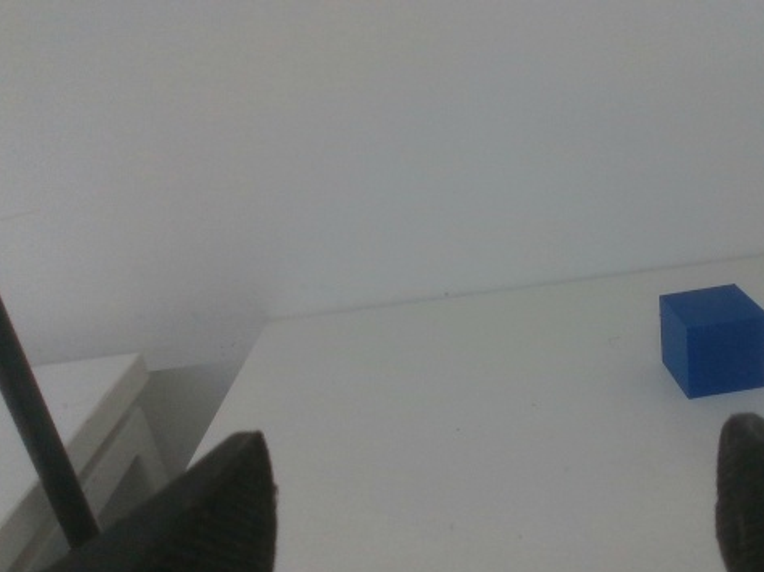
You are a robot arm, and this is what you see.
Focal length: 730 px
Q1. If the blue cube near (716,340) were knocked straight sideways toward the farther of the photo's left and right edges, which edge would it head for, right or left?
A1. left

Q2. Hit the blue cube near (716,340) from its right side, as seen in the image: would it move toward the picture's middle?
A2. yes

